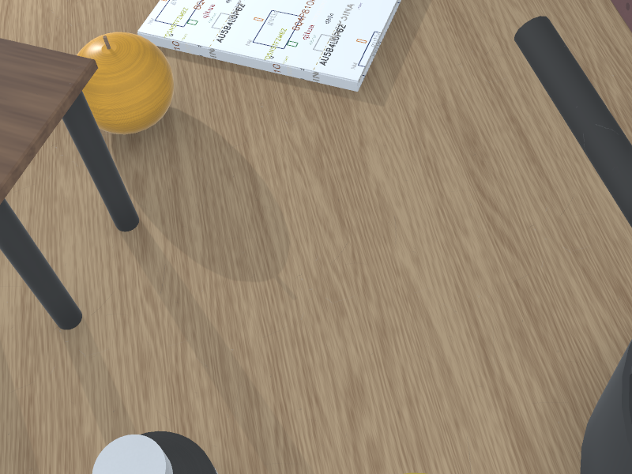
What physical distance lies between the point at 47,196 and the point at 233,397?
0.211 m

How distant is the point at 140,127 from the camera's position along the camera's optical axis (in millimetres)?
548

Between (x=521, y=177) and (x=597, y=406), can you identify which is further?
(x=521, y=177)

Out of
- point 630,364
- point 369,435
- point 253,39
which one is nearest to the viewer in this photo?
point 630,364

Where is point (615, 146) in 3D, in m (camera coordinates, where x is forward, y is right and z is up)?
(0.399, 0.155, 0.047)

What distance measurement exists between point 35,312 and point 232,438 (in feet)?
0.519

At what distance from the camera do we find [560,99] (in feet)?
1.375

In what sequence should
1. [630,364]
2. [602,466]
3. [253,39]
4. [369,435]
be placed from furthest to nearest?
1. [253,39]
2. [369,435]
3. [602,466]
4. [630,364]

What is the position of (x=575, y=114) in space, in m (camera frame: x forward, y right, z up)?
(0.412, 0.139, 0.065)

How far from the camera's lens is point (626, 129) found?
0.544 meters

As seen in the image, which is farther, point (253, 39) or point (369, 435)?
point (253, 39)

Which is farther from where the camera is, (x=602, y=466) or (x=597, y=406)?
(x=597, y=406)

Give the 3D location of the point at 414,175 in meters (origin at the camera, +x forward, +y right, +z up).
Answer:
(0.534, 0.068, 0.043)

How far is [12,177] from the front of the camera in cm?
36.8

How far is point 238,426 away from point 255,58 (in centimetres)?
29.2

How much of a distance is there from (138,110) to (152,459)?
0.950ft

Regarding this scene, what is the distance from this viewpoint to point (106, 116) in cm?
53.2

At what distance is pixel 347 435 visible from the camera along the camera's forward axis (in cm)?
43.4

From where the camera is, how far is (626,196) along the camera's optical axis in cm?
39.3

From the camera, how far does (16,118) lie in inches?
15.20

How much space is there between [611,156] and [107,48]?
1.101ft

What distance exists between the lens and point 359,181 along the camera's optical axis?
53.5cm

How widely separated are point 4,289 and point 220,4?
0.289 m
